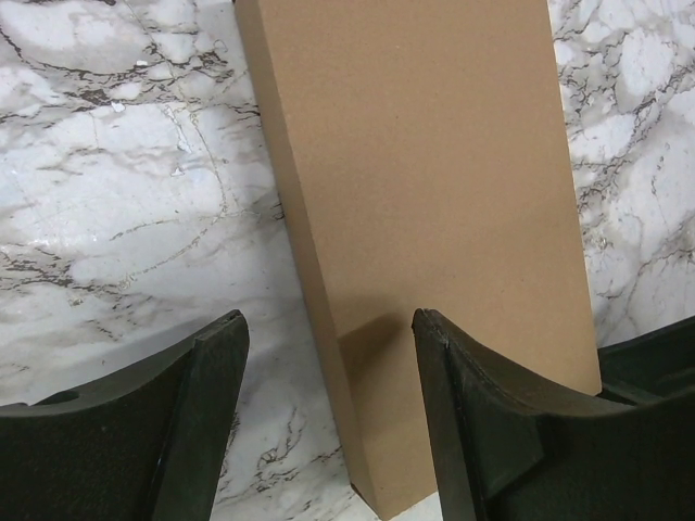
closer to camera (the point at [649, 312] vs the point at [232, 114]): point at [232, 114]
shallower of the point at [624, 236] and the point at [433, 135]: point at [433, 135]
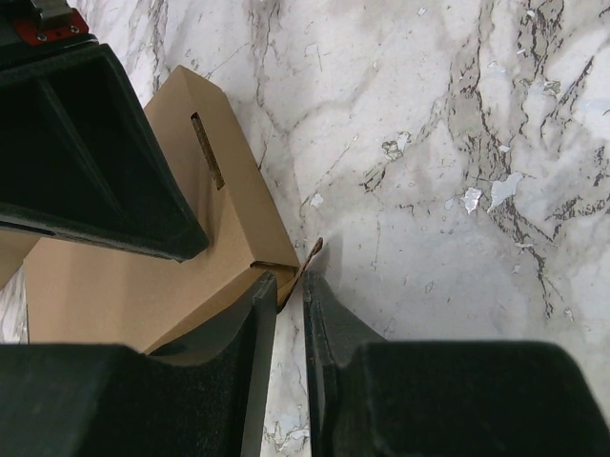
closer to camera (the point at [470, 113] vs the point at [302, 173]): point at [470, 113]
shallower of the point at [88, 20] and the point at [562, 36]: point at [562, 36]
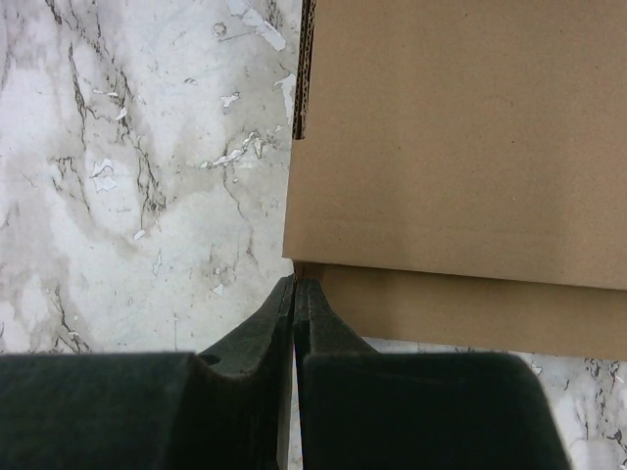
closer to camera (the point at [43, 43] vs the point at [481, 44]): point at [481, 44]
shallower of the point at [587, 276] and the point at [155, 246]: point at [587, 276]
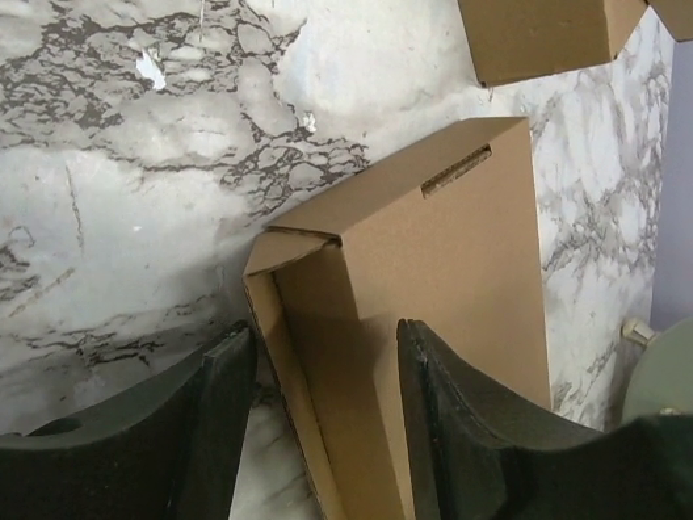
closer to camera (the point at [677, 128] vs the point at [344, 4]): point at [344, 4]
